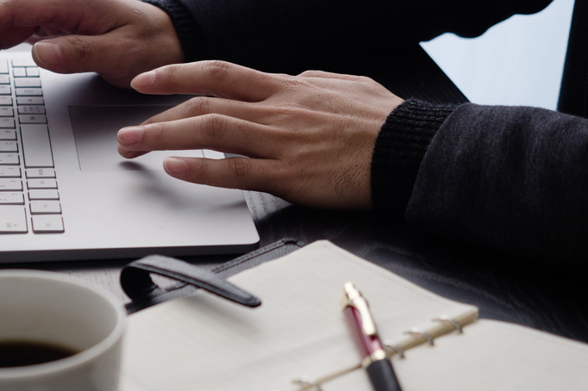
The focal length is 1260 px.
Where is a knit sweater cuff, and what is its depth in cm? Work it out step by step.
Location: (403, 152)
Opposite edges: (378, 210), (423, 102)
Apparent span = sqrt((423 - 378)^2 + (210 - 102)^2) = 117 px
Physical span ≈ 6.3 cm
Distance from the camera = focal length * physical span / apparent span = 1260 * 6.3 / 117 = 67.8 cm
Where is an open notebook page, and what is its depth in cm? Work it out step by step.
Location: (264, 338)
Opposite edges: (121, 383), (468, 306)
Apparent span = sqrt((468 - 121)^2 + (383 - 306)^2) = 355 px
Physical span ≈ 15.1 cm
Distance from the camera = focal length * physical span / apparent span = 1260 * 15.1 / 355 = 53.6 cm
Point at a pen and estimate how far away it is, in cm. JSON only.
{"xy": [375, 357], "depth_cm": 51.3}
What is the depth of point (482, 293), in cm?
59.9
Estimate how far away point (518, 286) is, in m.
0.607
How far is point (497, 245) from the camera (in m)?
0.623
